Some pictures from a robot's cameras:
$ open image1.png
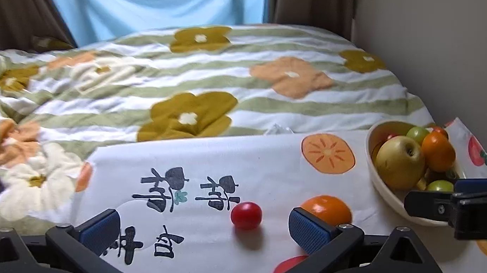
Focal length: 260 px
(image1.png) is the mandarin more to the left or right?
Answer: Right.
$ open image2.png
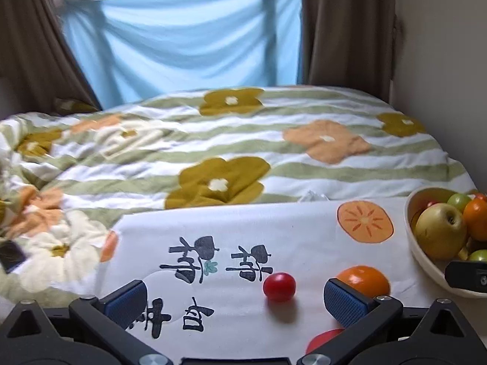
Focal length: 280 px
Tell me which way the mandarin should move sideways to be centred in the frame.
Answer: Left.
